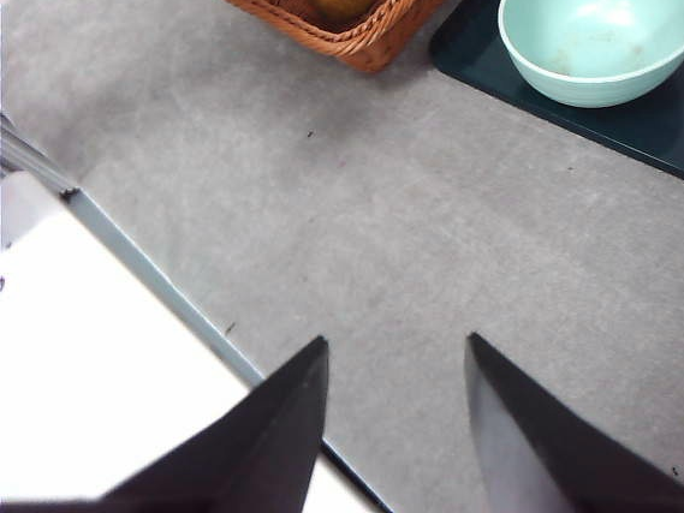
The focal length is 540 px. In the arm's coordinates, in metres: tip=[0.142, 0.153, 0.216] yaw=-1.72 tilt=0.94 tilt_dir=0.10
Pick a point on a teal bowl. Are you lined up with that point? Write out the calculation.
Teal bowl: pixel (605, 13)
Going straight down, the gripper lands at: (513, 459)
Offset right in the image ≈ 0.095 m
Offset up in the image ≈ 0.280 m
Image right, in the arm's axes = (cos(yaw), sin(yaw)) = (cos(-1.72), sin(-1.72)) = (-0.149, -0.989)
Image up, in the arm's axes = (-sin(yaw), cos(yaw)) = (0.989, -0.149)
Move = offset right × image right + offset up × image up = 0.095 × (-0.149, -0.989) + 0.280 × (0.989, -0.149) = (0.263, -0.136) m
New position = tip + move = (0.142, 0.153) + (0.263, -0.136) = (0.405, 0.017) m
Distance to move = √(0.263² + (-0.136)²) = 0.296 m
Lined up (within 0.02 m)? 0.296 ≥ 0.02, so no
